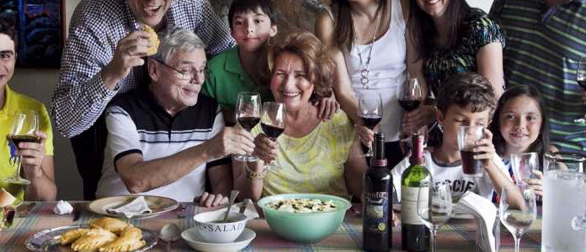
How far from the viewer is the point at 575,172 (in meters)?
1.65

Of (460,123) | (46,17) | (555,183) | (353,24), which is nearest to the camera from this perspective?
(555,183)

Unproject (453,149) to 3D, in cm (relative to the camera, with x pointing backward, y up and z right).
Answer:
(-236, -8, 54)

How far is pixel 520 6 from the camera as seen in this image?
3052 millimetres

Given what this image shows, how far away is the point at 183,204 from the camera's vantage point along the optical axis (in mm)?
2119

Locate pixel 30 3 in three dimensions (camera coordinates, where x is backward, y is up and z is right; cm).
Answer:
(-387, 70, -150)

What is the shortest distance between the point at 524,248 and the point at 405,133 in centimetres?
101

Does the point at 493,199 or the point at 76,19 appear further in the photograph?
the point at 76,19

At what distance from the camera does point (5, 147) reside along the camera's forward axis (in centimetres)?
246

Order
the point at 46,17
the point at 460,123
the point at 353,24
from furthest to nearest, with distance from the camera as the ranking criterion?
the point at 46,17 → the point at 353,24 → the point at 460,123

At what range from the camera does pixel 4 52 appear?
2492 mm

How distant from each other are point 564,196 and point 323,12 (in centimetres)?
149

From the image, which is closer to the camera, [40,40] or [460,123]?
[460,123]

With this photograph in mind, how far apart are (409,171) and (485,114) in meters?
0.80

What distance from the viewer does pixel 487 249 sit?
1.62 meters

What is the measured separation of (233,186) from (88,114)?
2.16 ft

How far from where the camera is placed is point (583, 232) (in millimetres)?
1617

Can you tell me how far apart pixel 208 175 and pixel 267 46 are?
21.4 inches

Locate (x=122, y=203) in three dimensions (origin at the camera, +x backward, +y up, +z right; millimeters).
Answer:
(-2081, -234, -517)

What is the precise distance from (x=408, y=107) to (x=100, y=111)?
1.20 metres

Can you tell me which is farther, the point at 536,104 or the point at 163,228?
the point at 536,104

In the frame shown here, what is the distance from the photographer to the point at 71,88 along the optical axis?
2.78 m

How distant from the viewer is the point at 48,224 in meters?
1.89
